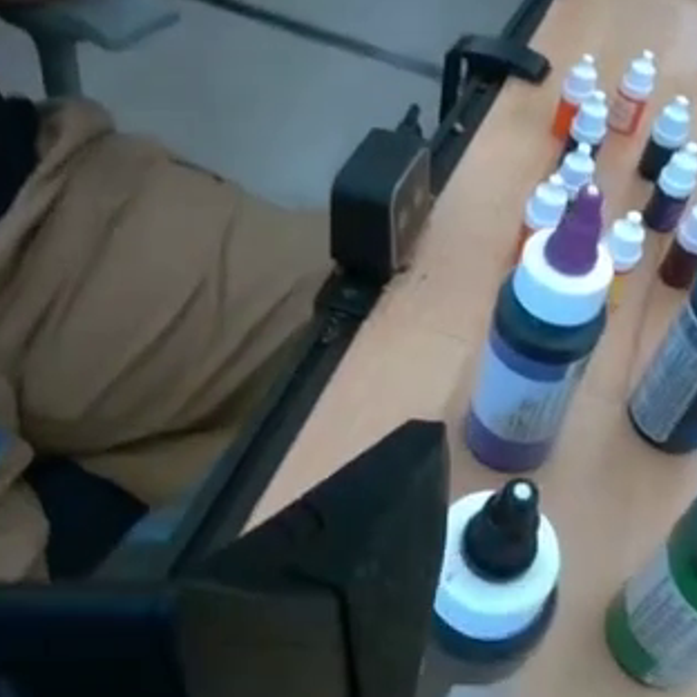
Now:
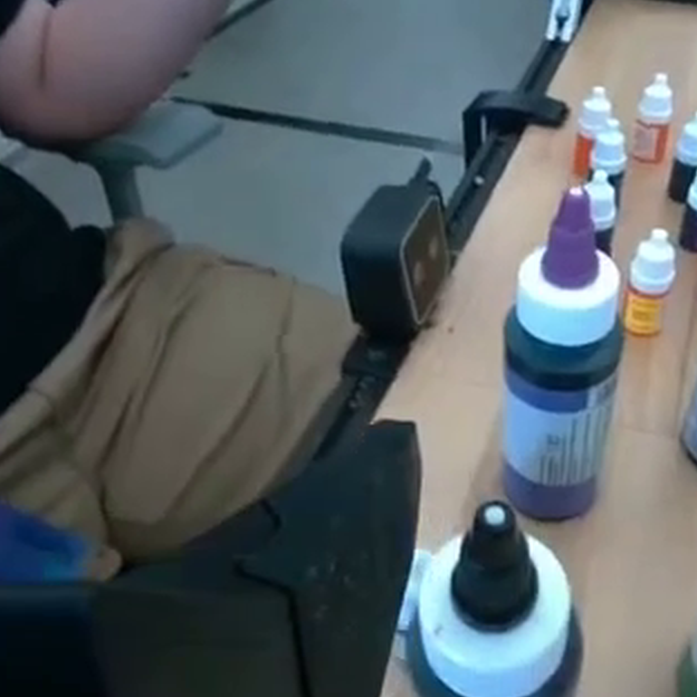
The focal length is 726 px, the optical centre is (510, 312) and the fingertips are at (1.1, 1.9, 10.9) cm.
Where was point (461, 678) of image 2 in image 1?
[461, 617]
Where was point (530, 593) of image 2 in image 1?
[531, 556]
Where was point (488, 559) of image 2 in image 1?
[507, 526]
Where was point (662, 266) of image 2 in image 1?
[632, 247]
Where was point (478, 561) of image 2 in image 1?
[499, 527]
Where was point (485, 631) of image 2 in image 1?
[489, 581]
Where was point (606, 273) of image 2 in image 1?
[603, 265]
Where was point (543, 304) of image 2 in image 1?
[543, 285]
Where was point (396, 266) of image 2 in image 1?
[385, 213]
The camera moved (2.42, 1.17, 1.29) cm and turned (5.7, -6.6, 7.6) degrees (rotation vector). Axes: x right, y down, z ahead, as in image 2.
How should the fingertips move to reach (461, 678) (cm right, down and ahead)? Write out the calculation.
Match in image 1: (461, 617)
Lens distortion: small
Without the rotation = (461, 617) rotated by (-5.7, 6.6, -7.6) degrees = (592, 705)
Shift in x = 592 - 461 = 131 px
Pixels from centre = 592 - 510 = 82 px
Depth = (focal length * move right - pixels from centre * move ahead) / shift = (726 * 2.42 - 82 * 1.29) / 131 = (1756.92 - 105.78) / 131 = 1651.14 / 131 = 12.6 cm
Right of the camera = (x - centre x) * depth / focal length = (461 - 510) * 12.6 / 726 = -0.9 cm
Down from the camera = (y - centre y) * depth / focal length = (678 - 312) * 12.6 / 726 = 6.4 cm
Offset = (right, down, depth) - fingertips = (-0.9, 6.4, 12.6) - (1.1, 1.9, 10.9) = (-2.0, 4.5, 1.7) cm
Between the fingers? no
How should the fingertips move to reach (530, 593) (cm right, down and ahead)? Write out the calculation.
Match in image 1: (531, 556)
Lens distortion: small
Without the rotation = (531, 556) rotated by (-5.7, 6.6, -7.6) degrees = (657, 632)
Shift in x = 657 - 530 = 127 px
Pixels from centre = 657 - 510 = 147 px
Depth = (focal length * move right - pixels from centre * move ahead) / shift = (726 * 2.42 - 147 * 1.29) / 127 = (1756.92 - 189.63) / 127 = 1567.29 / 127 = 12.3 cm
Right of the camera = (x - centre x) * depth / focal length = (530 - 510) * 12.3 / 726 = 0.3 cm
Down from the camera = (y - centre y) * depth / focal length = (593 - 312) * 12.3 / 726 = 4.8 cm
Offset = (right, down, depth) - fingertips = (0.3, 4.8, 12.3) - (1.1, 1.9, 10.9) = (-0.8, 2.9, 1.4) cm
Between the fingers? no
